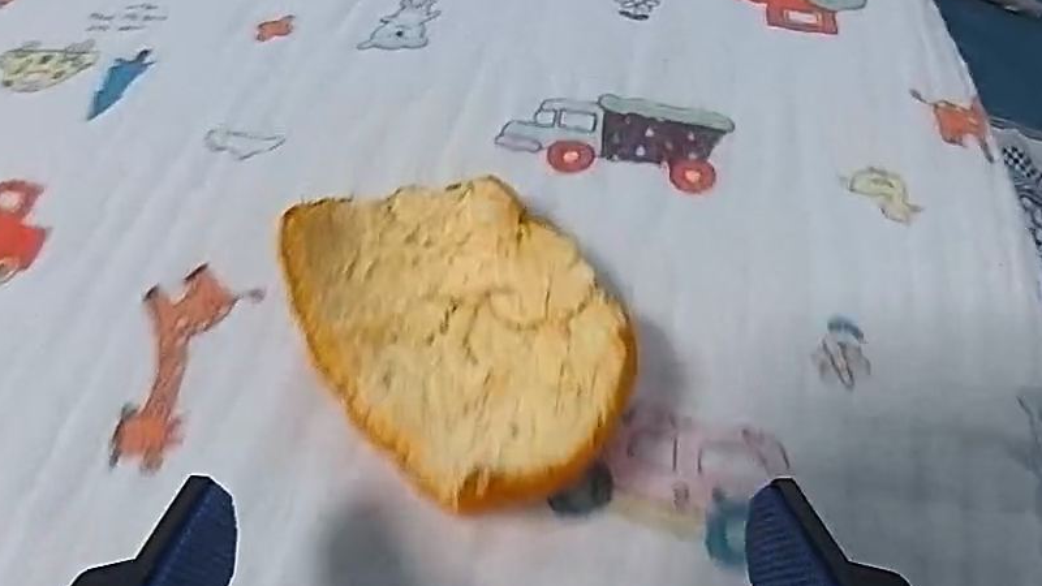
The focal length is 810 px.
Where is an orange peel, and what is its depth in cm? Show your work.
Position in the image: (465, 337)
Opposite edges: (345, 412), (572, 237)
Apparent size = √((572 − 345)² + (412 − 237)²) = 287 px
Real size ≈ 5.4 cm
Depth = focal length × real size ÷ apparent size = 810 × 5.4 ÷ 287 = 15.2 cm
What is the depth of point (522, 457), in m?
0.12
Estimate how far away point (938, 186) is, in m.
0.17
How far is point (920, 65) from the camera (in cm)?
20.1
